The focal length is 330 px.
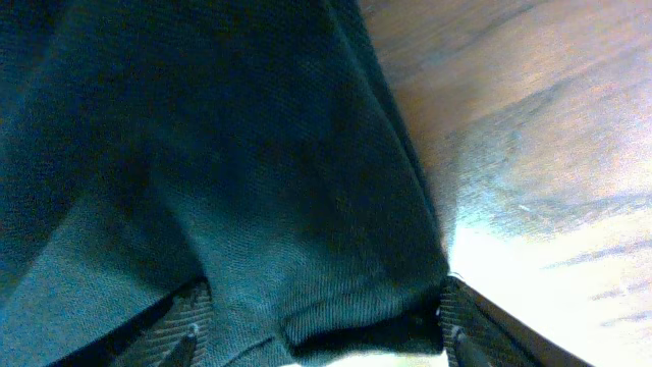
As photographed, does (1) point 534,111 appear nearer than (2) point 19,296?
Yes

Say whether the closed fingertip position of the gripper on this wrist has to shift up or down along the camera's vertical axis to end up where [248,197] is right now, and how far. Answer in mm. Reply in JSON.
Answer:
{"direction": "up", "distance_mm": 31}

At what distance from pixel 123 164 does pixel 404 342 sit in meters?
0.09

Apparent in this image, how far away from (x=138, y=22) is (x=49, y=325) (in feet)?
0.31

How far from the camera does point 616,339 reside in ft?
0.37

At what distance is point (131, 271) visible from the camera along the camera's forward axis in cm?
8.8

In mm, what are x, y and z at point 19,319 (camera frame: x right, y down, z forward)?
(-90, 41, 98)

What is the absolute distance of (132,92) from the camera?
0.219 feet

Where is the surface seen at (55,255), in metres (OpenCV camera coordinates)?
(-0.070, 0.019, 0.086)

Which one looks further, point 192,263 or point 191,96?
point 192,263

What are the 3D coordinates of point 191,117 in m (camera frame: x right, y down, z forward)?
(-0.028, -0.014, 0.070)

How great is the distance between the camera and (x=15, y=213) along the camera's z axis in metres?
0.08

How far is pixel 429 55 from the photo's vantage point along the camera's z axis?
65mm

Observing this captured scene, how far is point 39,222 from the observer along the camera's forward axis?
81mm

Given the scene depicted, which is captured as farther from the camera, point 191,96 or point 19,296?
point 19,296

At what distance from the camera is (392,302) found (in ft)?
0.31

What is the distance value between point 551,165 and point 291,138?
62mm

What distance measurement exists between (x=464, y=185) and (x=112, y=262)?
9.3 centimetres

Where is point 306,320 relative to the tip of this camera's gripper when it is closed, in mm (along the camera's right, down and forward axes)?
(-5, 7, 4)

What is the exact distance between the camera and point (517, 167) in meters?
0.08

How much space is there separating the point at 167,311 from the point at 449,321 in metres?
0.07

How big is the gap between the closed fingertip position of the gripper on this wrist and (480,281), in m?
0.05

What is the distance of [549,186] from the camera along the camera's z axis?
8.1 centimetres

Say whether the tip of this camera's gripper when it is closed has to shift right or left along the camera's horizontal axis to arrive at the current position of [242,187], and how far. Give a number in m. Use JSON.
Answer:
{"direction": "left", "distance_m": 0.019}

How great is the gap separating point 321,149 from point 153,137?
0.121ft
